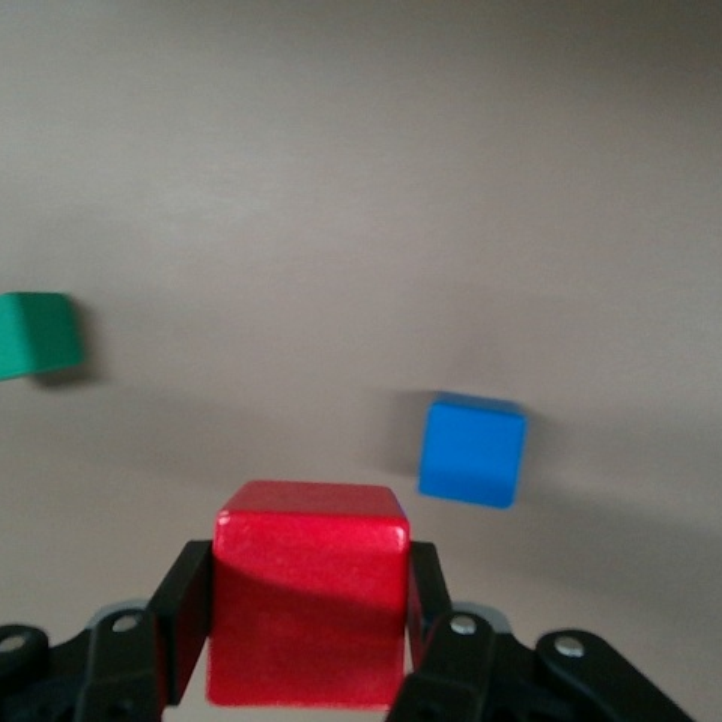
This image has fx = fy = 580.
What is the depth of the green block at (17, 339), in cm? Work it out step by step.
Actual span: about 4.9 cm
Endpoints: (7, 293), (25, 375)
Span in the image = sqrt((25 - 7)^2 + (375 - 293)^2) = 84 px
Distance = focal length * actual span / span in the image = 580 * 4.9 / 84 = 33.8 cm
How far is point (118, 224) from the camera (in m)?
0.376
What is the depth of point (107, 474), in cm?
39.5
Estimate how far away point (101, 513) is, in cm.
39.9
